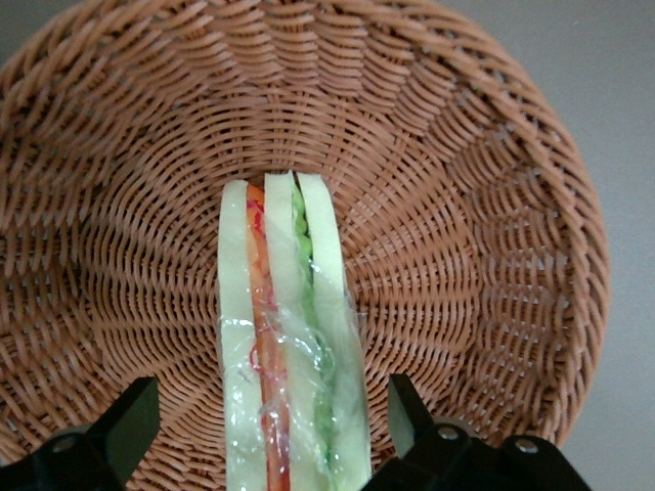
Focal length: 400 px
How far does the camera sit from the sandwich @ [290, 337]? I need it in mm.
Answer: ~151 mm
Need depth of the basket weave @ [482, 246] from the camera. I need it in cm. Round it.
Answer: ~20 cm
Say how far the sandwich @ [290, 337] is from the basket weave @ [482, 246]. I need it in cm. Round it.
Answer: ~11 cm
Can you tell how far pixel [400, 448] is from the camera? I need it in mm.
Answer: ~131 mm
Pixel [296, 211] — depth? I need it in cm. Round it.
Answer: ~16 cm
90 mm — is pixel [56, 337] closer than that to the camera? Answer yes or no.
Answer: No
